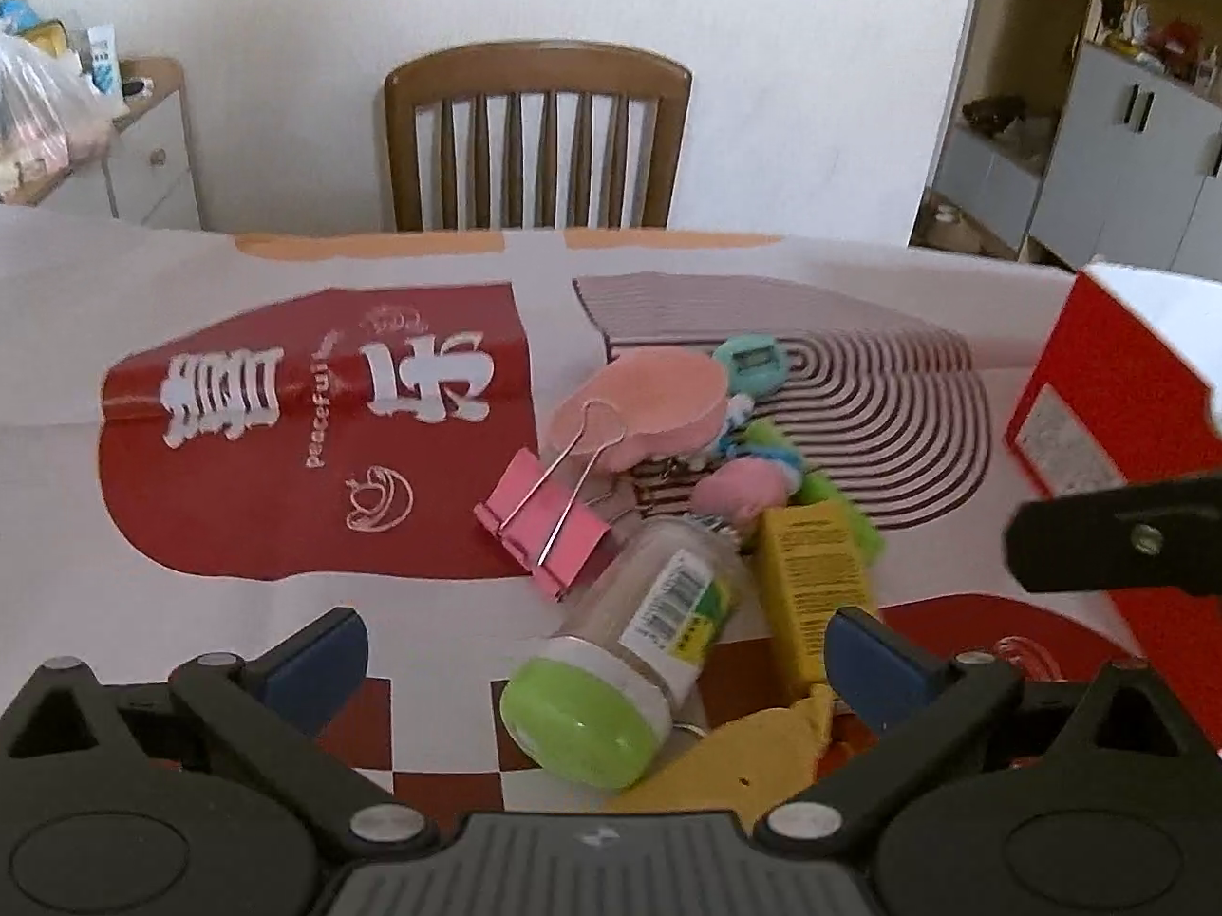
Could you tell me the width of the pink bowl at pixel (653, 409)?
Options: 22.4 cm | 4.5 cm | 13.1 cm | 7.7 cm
7.7 cm
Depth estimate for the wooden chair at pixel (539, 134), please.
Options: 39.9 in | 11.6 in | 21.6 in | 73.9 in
39.9 in
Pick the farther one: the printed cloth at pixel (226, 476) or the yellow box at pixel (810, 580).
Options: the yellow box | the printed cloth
the printed cloth
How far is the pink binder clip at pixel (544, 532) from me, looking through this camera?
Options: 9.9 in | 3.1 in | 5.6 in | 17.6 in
9.9 in
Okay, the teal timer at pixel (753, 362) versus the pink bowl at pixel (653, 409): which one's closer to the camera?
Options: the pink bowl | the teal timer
the pink bowl
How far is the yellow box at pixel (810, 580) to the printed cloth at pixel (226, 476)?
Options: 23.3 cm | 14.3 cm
23.3 cm
